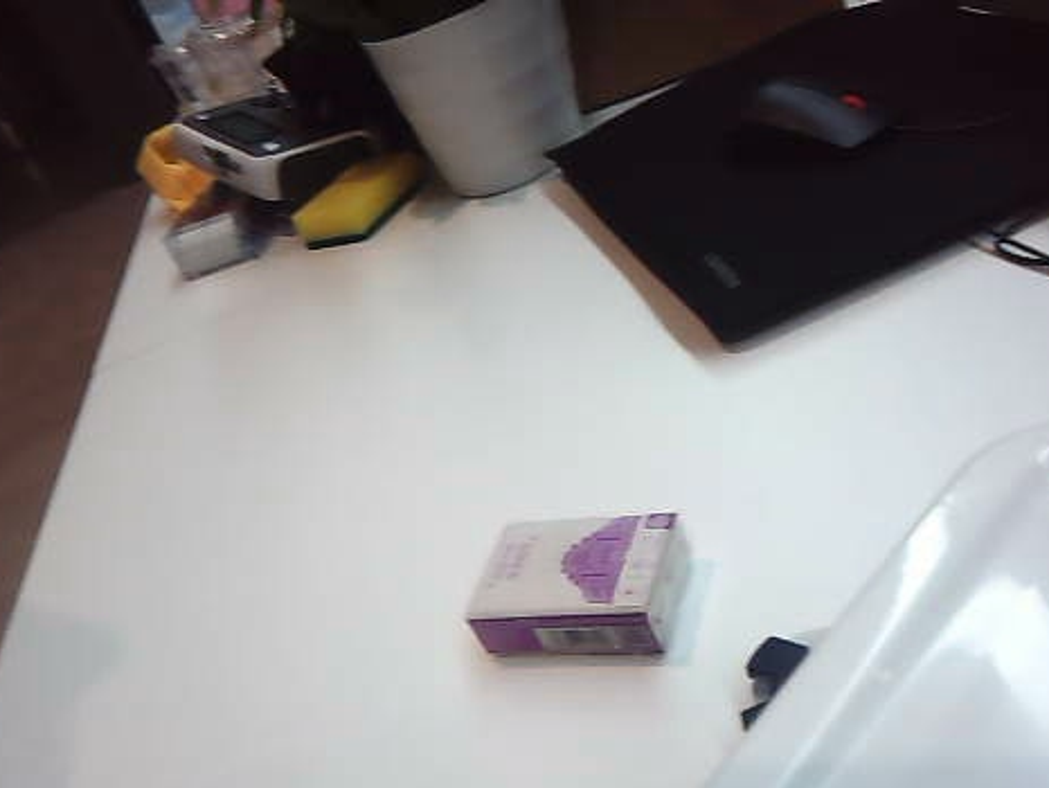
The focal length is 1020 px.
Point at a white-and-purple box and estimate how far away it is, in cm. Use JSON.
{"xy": [584, 584], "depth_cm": 37.7}
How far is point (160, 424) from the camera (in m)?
0.707
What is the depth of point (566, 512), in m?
0.465
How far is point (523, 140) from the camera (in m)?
0.801
